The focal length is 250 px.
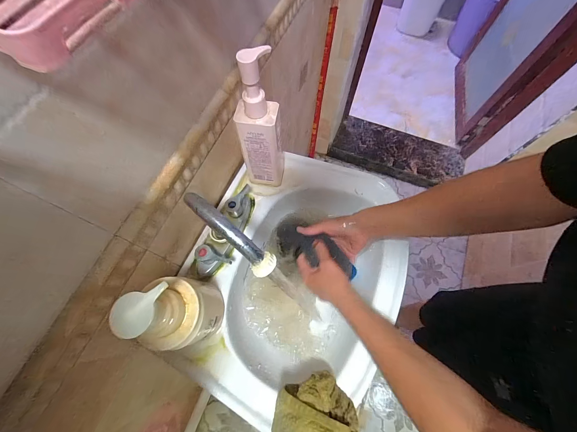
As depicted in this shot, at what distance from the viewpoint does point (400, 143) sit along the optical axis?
1.377m

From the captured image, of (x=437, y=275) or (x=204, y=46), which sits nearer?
(x=204, y=46)

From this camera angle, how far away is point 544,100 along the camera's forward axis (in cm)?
92.6

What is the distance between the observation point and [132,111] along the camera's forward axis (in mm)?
261

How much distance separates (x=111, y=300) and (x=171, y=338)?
9.1 cm

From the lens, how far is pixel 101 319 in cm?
31.6

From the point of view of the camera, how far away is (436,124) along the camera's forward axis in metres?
1.453

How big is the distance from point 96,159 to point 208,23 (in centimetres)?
21.7

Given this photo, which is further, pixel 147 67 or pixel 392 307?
pixel 392 307

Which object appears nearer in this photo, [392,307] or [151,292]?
[151,292]

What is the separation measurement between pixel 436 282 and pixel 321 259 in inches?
39.18

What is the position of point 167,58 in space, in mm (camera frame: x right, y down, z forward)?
(-133, -173, 276)

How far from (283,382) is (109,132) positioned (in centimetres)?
44.4

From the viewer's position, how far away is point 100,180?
0.838 ft

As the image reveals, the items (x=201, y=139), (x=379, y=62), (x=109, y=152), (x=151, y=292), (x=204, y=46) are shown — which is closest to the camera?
(x=109, y=152)

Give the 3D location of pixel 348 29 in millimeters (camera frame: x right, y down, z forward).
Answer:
(196, -609, 820)

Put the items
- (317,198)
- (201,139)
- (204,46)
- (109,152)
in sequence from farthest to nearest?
(317,198), (201,139), (204,46), (109,152)

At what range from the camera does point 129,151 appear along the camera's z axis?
27.5 centimetres

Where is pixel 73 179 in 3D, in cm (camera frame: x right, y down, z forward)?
(-19.5, -3.3, 22.7)

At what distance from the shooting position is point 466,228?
355 mm

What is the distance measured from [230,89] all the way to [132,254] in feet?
0.954

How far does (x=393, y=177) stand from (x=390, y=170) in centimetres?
4.3

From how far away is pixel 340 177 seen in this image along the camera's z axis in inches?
21.39
